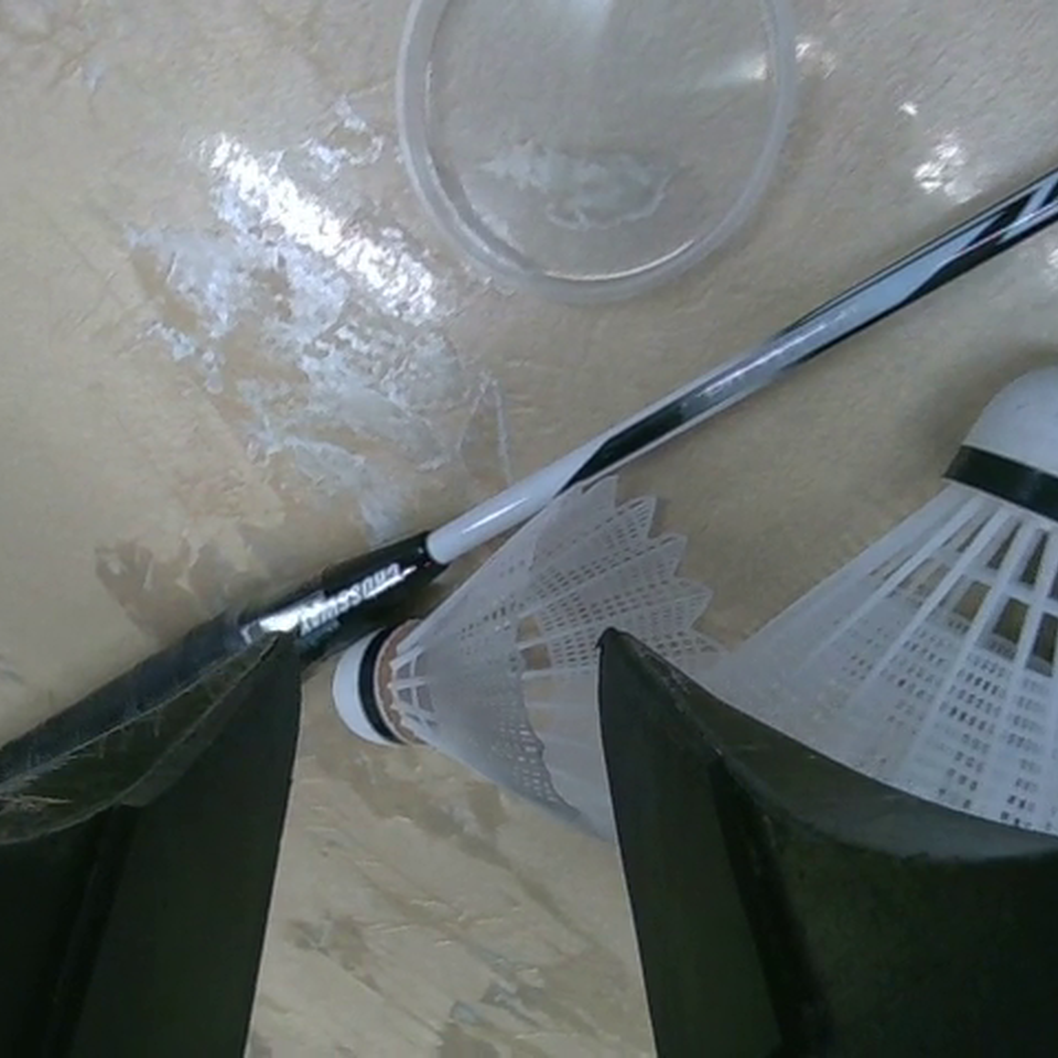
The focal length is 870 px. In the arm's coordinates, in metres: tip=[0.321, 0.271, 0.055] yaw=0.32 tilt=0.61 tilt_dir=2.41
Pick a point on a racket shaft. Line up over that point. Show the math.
Racket shaft: at (724, 375)
Where the gripper would land: (463, 624)
Offset right in the picture: about 0.040 m
Offset up in the picture: about 0.045 m
Picture right, in the arm's axes = (cos(yaw), sin(yaw)) = (cos(0.32), sin(0.32)) = (0.949, 0.315)
Picture up, in the arm's axes = (-sin(yaw), cos(yaw)) = (-0.315, 0.949)
Move = offset right * picture right + offset up * picture up = 0.040 * (0.949, 0.315) + 0.045 * (-0.315, 0.949) = (0.024, 0.055) m
Goal = tip + move = (0.321, 0.271) + (0.024, 0.055) = (0.345, 0.326) m
Length of the move = sqrt(0.024^2 + 0.055^2) = 0.060 m
Already lined up (within 0.02 m)? 0.060 >= 0.02, so no
